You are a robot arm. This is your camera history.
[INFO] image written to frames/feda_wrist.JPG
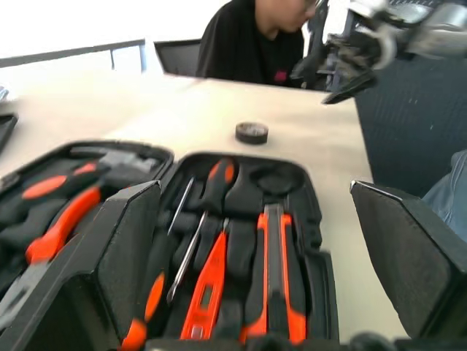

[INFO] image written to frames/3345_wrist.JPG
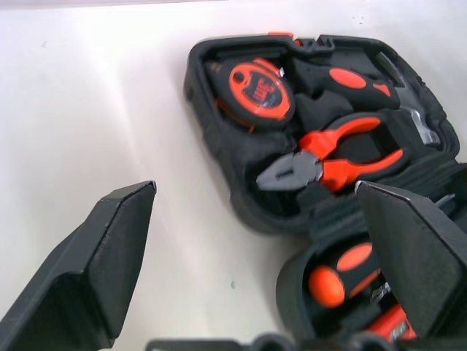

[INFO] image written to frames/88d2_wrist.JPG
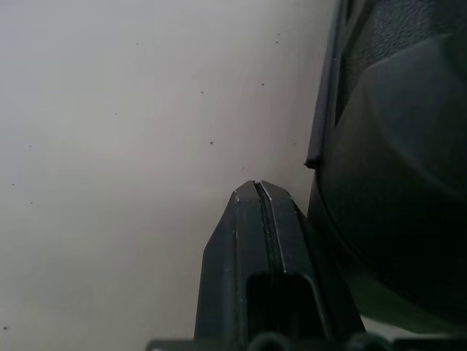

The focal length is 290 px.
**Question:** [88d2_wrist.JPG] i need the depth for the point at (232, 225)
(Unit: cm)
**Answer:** That's 6.9 cm.

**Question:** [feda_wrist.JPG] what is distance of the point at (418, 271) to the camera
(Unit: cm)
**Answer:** The point at (418, 271) sits about 6.7 cm away.

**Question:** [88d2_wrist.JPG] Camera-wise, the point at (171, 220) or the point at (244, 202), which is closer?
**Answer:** The point at (244, 202).

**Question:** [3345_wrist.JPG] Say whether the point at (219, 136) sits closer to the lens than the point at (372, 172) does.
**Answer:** Yes

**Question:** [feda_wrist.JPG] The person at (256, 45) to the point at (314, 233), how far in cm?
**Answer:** Around 77.1 cm.

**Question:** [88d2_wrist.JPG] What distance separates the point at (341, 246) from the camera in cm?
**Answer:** Maybe 6.9 cm.

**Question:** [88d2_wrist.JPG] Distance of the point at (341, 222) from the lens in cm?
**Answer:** Somewhere near 6.8 cm.

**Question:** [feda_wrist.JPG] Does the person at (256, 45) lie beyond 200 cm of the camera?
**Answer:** No

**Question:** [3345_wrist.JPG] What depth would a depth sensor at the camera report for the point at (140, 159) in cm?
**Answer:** About 17.9 cm.

